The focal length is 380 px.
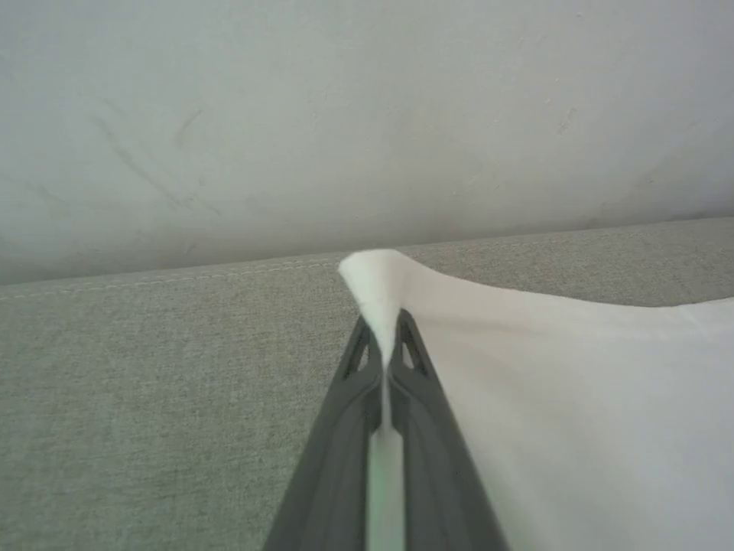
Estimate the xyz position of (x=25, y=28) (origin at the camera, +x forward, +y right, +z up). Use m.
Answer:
(0.156, -0.142, 0.103)

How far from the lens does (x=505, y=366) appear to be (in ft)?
0.561

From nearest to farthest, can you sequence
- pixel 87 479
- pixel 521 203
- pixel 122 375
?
pixel 87 479 < pixel 122 375 < pixel 521 203

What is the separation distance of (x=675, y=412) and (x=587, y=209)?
0.187m

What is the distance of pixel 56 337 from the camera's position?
0.169 m

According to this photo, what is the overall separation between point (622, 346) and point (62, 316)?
270 millimetres

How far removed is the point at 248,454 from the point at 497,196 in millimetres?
235

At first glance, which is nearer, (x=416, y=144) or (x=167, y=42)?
(x=167, y=42)

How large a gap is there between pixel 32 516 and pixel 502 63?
26.3 cm

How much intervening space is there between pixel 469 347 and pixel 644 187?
23.0 cm

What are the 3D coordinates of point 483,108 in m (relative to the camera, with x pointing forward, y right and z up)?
(0.205, 0.066, 0.095)

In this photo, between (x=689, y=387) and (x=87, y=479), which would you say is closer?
(x=87, y=479)

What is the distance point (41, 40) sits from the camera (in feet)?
0.528

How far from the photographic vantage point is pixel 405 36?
0.168 meters

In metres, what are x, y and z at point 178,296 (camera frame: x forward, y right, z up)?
(0.184, -0.089, -0.010)

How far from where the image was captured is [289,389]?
0.497 feet

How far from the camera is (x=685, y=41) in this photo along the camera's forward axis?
170 millimetres

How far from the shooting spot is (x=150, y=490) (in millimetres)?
132

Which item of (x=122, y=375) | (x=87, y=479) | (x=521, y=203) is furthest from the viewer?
(x=521, y=203)

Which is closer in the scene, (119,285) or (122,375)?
(122,375)

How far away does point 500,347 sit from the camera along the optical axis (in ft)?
0.576

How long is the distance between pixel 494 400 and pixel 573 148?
178mm

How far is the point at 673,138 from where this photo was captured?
0.758ft
